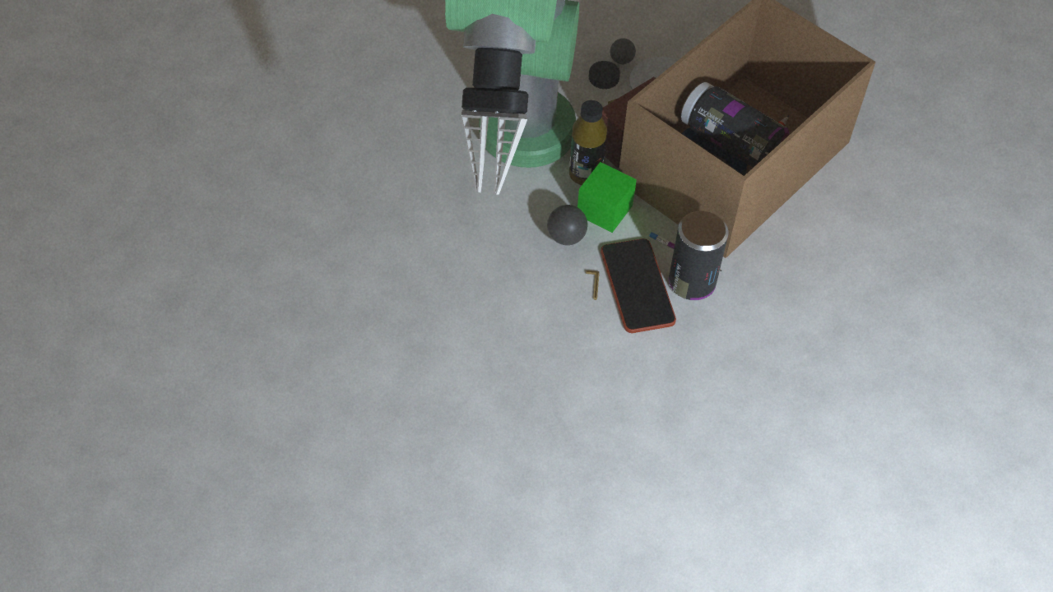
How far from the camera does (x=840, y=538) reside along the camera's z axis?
1690 mm

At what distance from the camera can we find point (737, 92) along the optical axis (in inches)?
83.07

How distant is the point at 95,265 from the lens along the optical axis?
1894 mm

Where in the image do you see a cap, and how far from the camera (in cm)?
(604,75), 210.9 cm

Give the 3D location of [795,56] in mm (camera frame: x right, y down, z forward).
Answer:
(394, -352, 2022)

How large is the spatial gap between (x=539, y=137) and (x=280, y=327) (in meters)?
0.470

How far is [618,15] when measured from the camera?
220.4cm

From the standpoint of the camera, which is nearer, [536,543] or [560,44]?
[536,543]

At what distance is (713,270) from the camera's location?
1836mm

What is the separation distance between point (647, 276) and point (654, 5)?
0.547m

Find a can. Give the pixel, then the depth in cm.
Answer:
(698, 255), 179.9 cm

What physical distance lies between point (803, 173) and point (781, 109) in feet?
0.524

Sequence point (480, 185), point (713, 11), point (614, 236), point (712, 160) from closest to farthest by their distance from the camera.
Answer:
point (480, 185), point (712, 160), point (614, 236), point (713, 11)

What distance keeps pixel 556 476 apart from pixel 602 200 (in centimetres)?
40.8

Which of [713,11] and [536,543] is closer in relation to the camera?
[536,543]

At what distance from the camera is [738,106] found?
1.928 meters

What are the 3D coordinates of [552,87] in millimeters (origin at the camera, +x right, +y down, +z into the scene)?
(36, -294, 1939)

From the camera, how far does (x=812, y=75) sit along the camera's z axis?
6.629ft

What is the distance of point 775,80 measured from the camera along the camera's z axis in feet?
6.837
